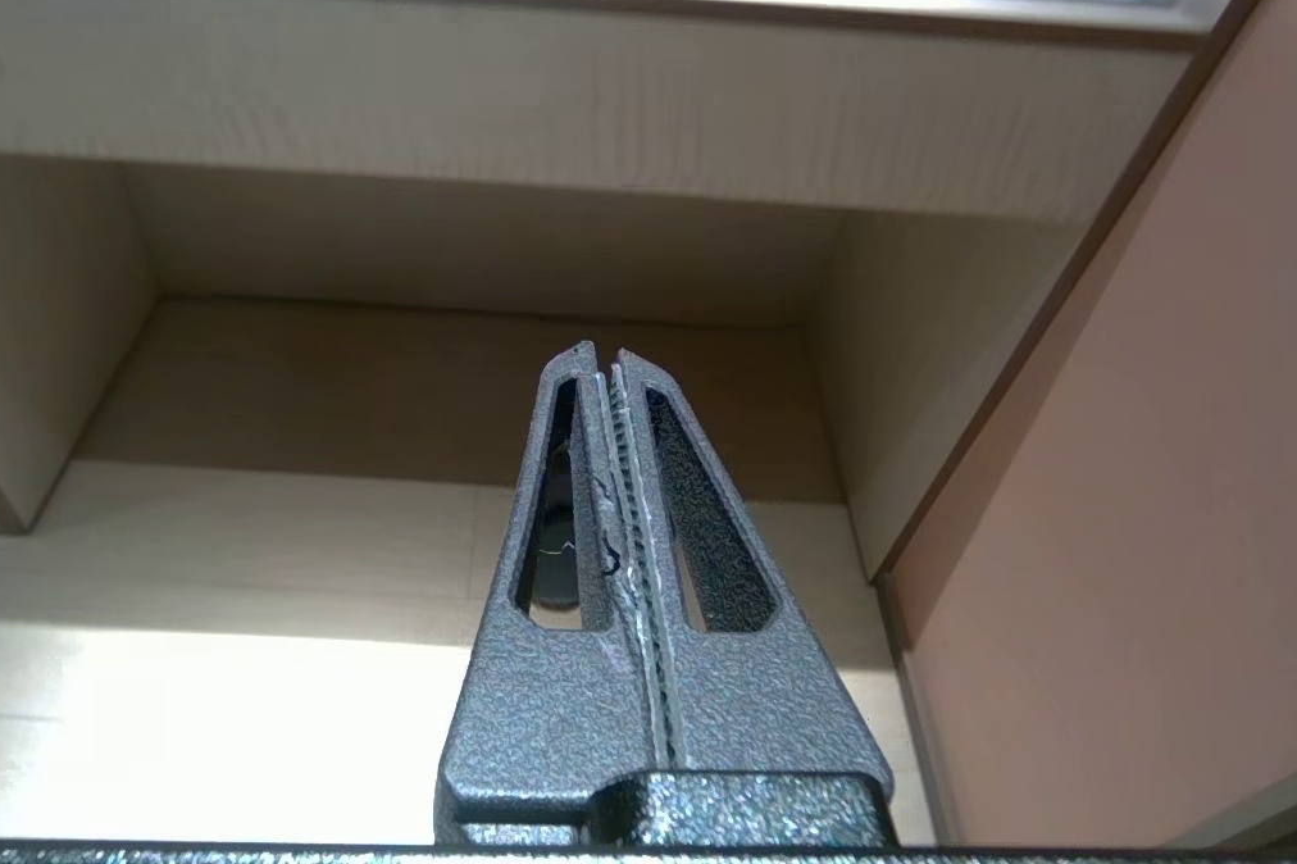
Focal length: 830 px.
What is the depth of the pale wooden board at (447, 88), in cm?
61.9
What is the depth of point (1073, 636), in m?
0.723
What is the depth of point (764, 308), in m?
1.433
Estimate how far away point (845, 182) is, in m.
0.677
